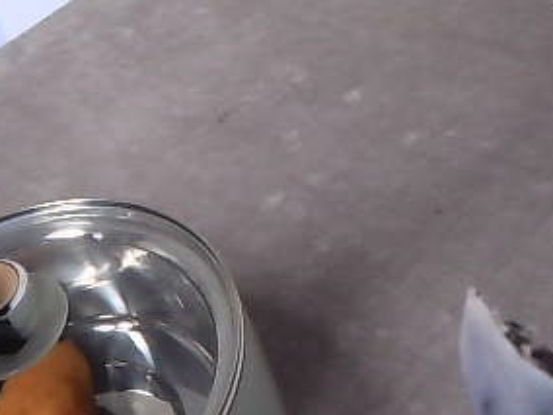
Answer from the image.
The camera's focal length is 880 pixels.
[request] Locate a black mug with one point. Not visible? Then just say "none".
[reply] none
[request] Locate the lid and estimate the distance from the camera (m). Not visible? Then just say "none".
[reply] [152, 324], 0.556 m
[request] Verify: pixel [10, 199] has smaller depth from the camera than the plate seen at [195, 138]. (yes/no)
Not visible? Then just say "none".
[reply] none
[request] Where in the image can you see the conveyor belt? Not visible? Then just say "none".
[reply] none
